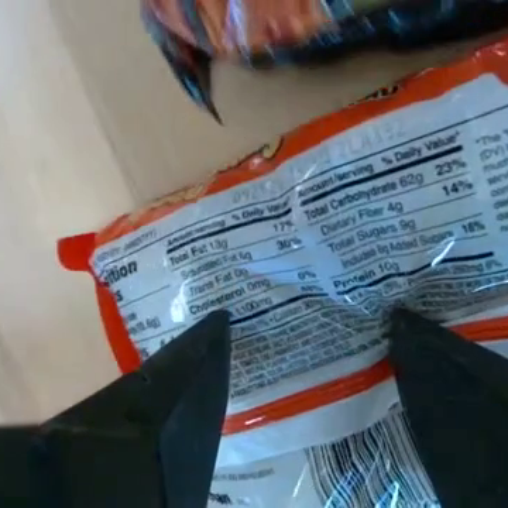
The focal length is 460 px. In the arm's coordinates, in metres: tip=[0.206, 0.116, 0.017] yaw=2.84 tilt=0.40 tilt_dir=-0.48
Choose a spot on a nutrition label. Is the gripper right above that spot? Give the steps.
Nutrition label: at (388, 240)
Spot straight below the gripper: (317, 331)
Gap right in the picture ≈ 0.015 m
Gap up in the picture ≈ 0.023 m
Picture right, in the arm's axes = (cos(yaw), sin(yaw)) = (cos(2.84), sin(2.84)) = (-0.955, 0.297)
Picture up, in the arm's axes = (-sin(yaw), cos(yaw)) = (-0.297, -0.955)
Move = gap right × picture right + gap up × picture up = 0.015 × (-0.955, 0.297) + 0.023 × (-0.297, -0.955) = (-0.021, -0.018) m
New position = tip + move = (0.206, 0.116) + (-0.021, -0.018) = (0.185, 0.098) m
Length of the move = √((-0.021)² + (-0.018)²) = 0.028 m
Lined up (within 0.02 m)? 0.028 ≥ 0.02, so no
